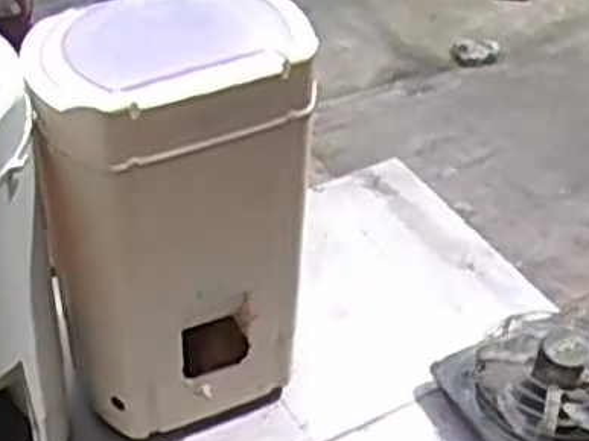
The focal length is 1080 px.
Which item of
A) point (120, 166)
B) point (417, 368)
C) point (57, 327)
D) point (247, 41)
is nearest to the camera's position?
point (120, 166)

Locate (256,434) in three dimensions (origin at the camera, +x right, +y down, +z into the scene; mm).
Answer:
(-71, 397, 2000)

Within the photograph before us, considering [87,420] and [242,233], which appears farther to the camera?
[87,420]

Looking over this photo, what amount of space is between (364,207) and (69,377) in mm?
857

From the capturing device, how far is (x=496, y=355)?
2017 millimetres

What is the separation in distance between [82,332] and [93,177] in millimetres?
446

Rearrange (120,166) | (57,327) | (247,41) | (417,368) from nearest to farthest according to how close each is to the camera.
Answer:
(120,166) → (247,41) → (57,327) → (417,368)

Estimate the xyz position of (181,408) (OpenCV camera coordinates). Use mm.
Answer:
(-200, 335, 1910)

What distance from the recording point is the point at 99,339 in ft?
5.894

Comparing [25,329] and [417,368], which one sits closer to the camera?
[25,329]

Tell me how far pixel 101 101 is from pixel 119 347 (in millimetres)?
487

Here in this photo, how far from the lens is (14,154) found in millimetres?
1376

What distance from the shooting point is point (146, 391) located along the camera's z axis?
6.107ft

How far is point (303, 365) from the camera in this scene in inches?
83.18

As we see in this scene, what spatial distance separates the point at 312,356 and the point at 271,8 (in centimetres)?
77.1

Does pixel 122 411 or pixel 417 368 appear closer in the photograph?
pixel 122 411

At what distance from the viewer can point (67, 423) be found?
6.076ft

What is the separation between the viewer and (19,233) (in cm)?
149.9

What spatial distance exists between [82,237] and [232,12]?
1.352ft

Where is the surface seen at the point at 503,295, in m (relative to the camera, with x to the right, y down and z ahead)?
(0.433, 0.158, 2.299)

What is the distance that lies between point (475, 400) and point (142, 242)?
2.451 feet

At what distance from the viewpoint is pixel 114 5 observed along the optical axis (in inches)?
67.45

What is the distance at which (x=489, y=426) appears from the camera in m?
1.959
